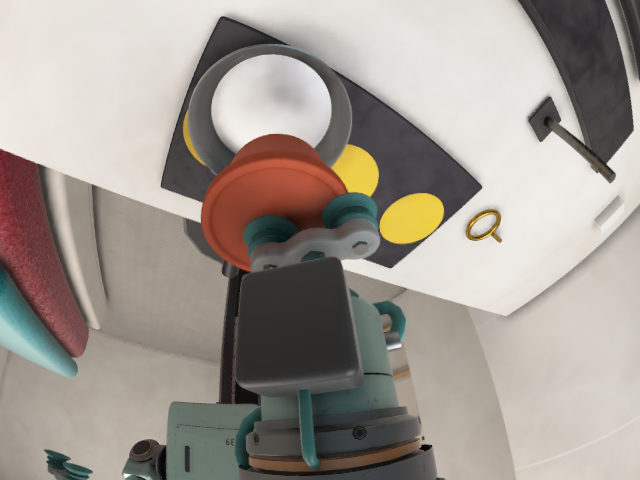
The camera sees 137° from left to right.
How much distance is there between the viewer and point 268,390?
2.41 inches

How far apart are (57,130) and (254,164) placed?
0.342 m

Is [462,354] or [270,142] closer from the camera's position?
[270,142]

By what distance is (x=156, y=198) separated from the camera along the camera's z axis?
31.9 cm

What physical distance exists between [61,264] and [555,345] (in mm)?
2332

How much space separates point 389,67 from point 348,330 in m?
0.268

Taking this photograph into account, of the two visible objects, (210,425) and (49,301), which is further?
(49,301)

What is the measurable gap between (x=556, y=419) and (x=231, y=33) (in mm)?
1267

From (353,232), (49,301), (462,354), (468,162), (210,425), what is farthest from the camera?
(462,354)

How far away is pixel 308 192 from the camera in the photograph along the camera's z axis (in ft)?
0.461

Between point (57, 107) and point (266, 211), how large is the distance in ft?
1.100

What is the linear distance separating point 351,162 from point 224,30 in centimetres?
19.9

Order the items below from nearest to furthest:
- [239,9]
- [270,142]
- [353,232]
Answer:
[353,232] → [270,142] → [239,9]

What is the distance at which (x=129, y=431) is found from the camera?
74.57 inches

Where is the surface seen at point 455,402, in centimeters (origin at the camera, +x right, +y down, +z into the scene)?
(85.4, 102.5, 131.6)

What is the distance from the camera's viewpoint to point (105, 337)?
239.3 cm

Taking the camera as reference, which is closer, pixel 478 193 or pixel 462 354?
pixel 478 193

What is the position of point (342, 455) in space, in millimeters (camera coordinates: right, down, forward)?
(6, 57, 55)

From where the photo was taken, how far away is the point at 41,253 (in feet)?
2.208

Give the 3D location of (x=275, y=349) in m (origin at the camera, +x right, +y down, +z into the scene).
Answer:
(-0.011, 0.027, 0.061)

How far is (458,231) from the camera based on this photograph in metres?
0.433

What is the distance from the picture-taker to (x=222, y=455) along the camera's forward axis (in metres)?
0.413

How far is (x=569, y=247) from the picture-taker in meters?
0.543
